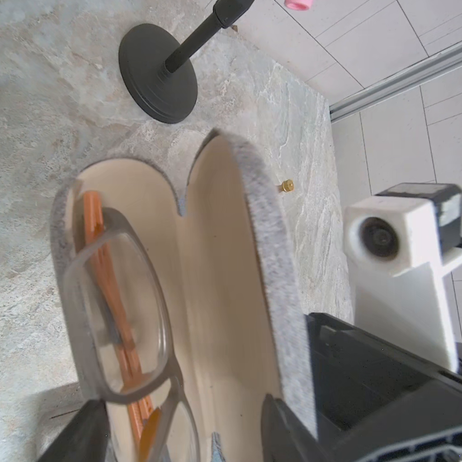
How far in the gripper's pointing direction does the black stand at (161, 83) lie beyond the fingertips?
0.349 m
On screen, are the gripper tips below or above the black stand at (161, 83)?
below
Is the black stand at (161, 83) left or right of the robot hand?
left
